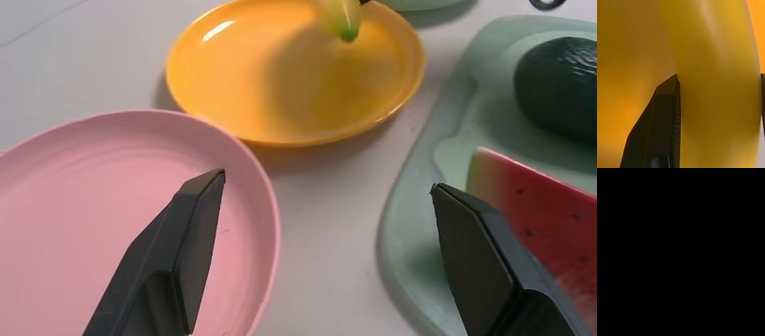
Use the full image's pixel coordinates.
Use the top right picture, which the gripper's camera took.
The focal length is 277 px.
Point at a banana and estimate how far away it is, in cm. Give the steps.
Location: (712, 60)
Edge pixels: (674, 53), (755, 45)
Size in pixels = sqrt((755 - 674)^2 + (53 - 45)^2) = 81 px
True size ≈ 3.3 cm
Distance = focal length * true size / size in pixels = 277 * 3.3 / 81 = 11.3 cm
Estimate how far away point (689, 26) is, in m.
0.103
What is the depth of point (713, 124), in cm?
11.1
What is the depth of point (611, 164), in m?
0.152
